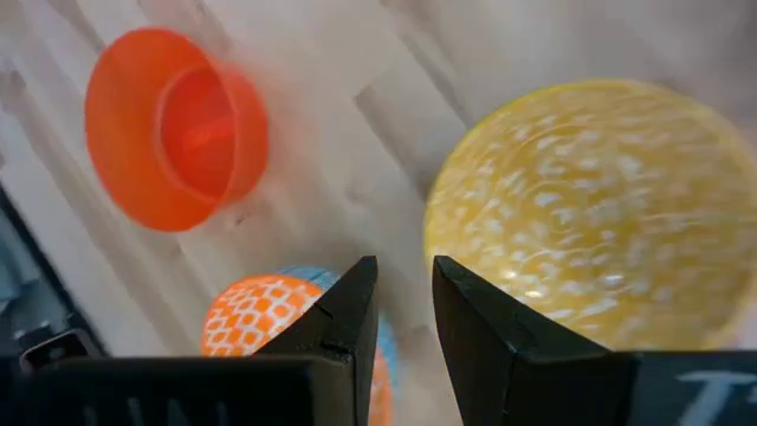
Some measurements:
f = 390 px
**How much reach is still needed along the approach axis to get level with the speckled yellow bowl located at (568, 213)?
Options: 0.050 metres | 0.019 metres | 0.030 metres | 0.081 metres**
0.081 metres

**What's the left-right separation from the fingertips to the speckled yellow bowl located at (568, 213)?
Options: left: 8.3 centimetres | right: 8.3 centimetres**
right: 8.3 centimetres

